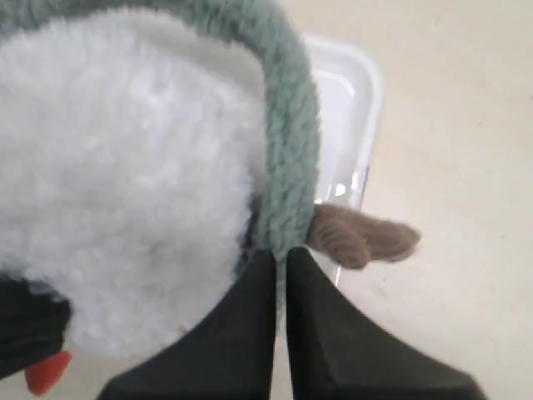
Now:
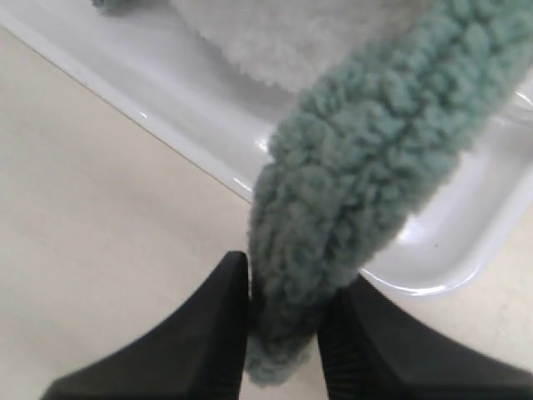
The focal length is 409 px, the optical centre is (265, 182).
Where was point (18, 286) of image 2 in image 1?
out of view
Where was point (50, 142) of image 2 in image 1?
out of view
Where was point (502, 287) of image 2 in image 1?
hidden
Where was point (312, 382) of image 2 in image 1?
hidden
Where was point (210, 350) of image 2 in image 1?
on the gripper
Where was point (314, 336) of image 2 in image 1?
on the gripper
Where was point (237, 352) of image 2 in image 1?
on the gripper
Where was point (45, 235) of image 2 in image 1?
out of view
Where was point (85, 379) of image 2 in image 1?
on the gripper
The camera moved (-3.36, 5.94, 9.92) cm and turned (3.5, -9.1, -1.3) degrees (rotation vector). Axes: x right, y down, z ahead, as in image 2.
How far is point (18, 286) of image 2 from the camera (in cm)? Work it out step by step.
In image 1: out of view, so can't triangulate
Depth ~ 18.7 cm
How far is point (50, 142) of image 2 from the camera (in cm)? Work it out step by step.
In image 1: out of view, so can't triangulate
Depth ~ 19.7 cm
